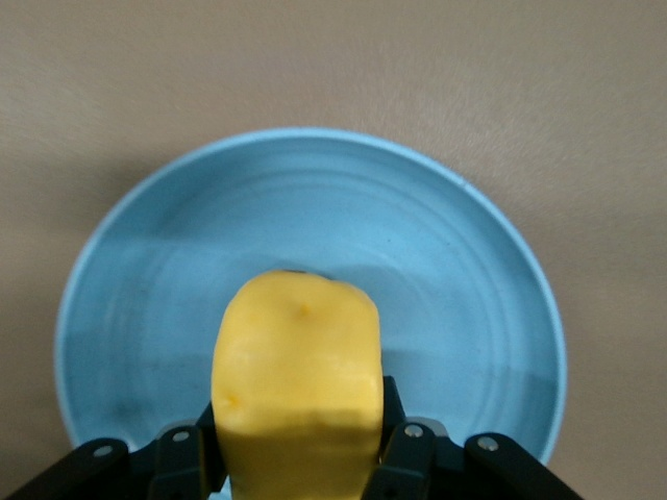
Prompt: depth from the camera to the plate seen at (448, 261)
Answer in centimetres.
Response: ~15.2 centimetres

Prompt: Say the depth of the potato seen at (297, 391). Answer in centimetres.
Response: ~12.0 centimetres

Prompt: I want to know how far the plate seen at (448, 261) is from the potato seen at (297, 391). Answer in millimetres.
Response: ~73 millimetres

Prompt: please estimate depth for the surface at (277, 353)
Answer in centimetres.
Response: ~12.2 centimetres

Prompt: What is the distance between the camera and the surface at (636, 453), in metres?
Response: ~0.173 metres

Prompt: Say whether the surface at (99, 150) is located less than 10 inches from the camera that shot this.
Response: yes

